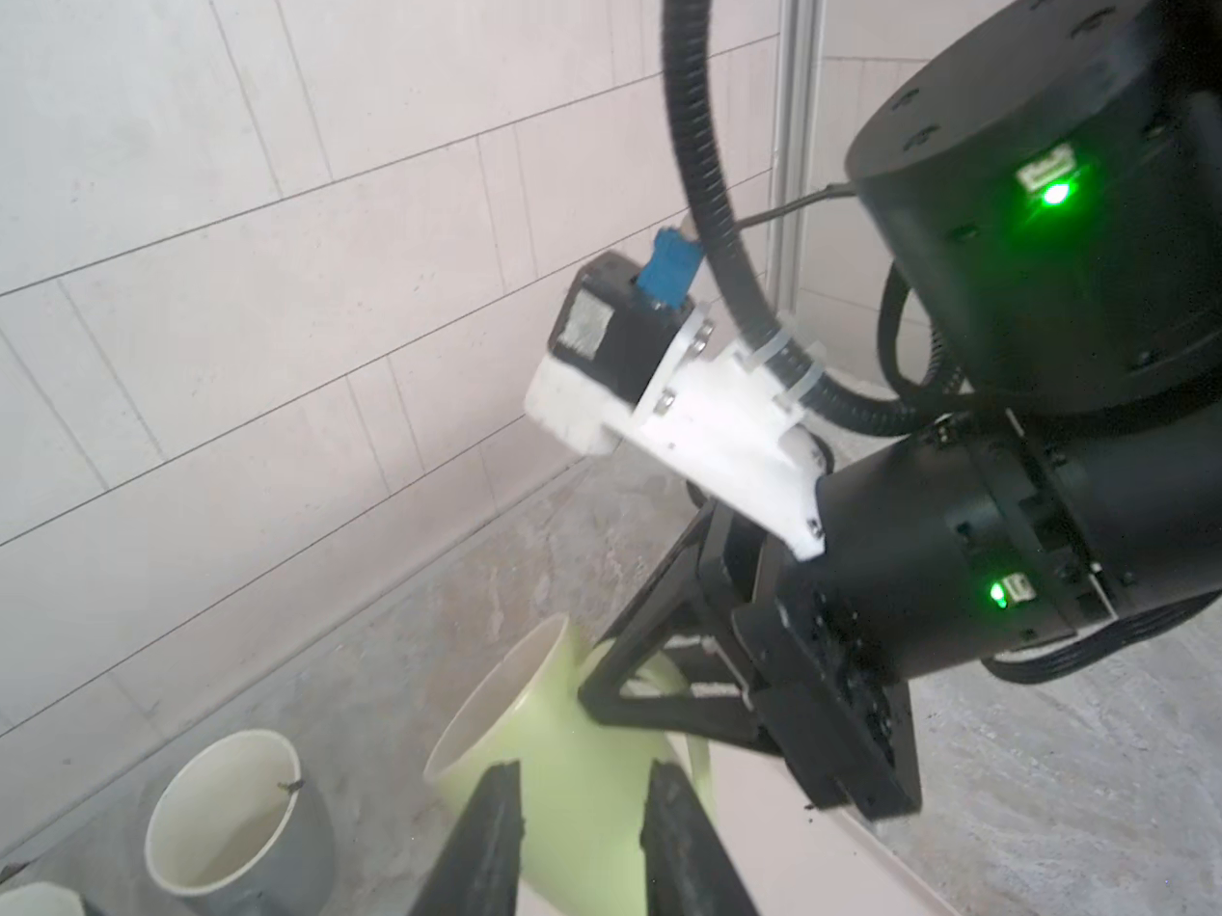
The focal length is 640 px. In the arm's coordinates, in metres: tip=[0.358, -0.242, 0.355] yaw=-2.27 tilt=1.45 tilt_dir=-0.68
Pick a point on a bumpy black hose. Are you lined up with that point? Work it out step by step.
Bumpy black hose: at (695, 108)
Where the gripper would land if lowered straight down: below the picture
Gap right in the picture ≈ 0.037 m
Gap up in the picture ≈ 0.104 m
Picture right, in the arm's axes = (cos(yaw), sin(yaw)) = (cos(-2.27), sin(-2.27)) = (-0.644, -0.765)
Picture up, in the arm's axes = (-sin(yaw), cos(yaw)) = (0.765, -0.644)
Move = gap right × picture right + gap up × picture up = 0.037 × (-0.644, -0.765) + 0.104 × (0.765, -0.644) = (0.056, -0.095) m
New position = tip + move = (0.358, -0.242) + (0.056, -0.095) = (0.414, -0.337) m
Distance to move = √(0.056² + (-0.095)²) = 0.110 m
Lined up (within 0.02 m)? 0.110 ≥ 0.02, so no
